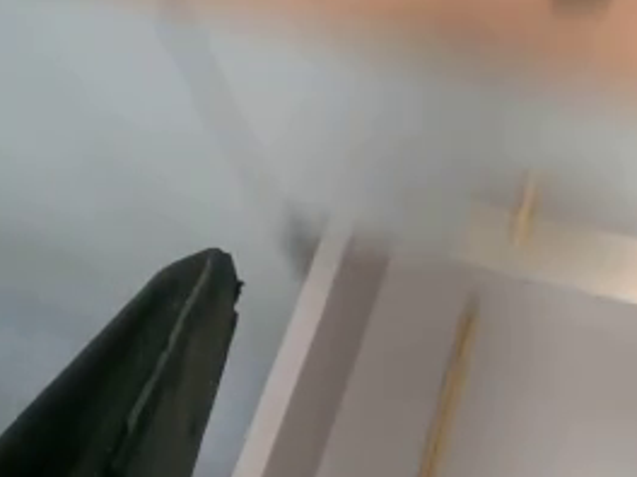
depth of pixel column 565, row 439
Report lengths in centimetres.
59.2
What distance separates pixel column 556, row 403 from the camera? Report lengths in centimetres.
59.6
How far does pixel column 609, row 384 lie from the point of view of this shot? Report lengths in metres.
0.590
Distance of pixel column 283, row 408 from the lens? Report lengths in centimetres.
50.2
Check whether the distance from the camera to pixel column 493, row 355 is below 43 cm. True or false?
false
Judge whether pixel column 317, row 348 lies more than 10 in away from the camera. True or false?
true
